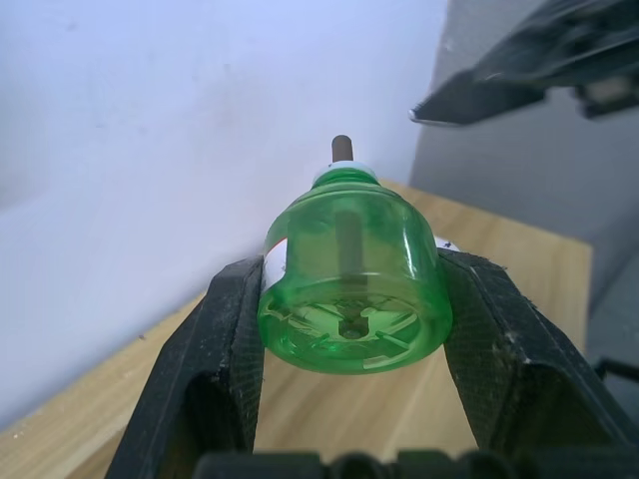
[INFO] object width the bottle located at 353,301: 1.5 inches
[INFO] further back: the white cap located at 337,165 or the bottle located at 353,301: the white cap
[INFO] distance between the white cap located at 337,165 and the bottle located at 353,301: 1.8 inches
